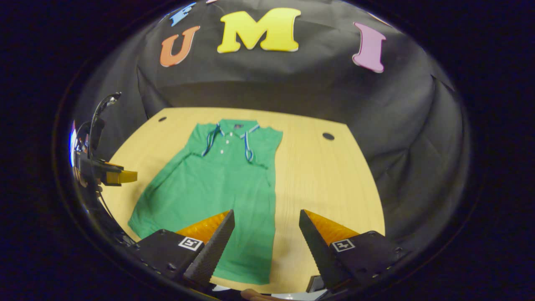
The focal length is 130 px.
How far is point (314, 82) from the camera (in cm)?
44.8
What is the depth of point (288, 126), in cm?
56.1
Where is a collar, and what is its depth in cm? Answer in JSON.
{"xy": [240, 126], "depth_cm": 51.7}
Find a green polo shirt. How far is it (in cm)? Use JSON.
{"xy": [216, 179], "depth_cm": 31.5}
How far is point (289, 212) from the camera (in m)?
0.277
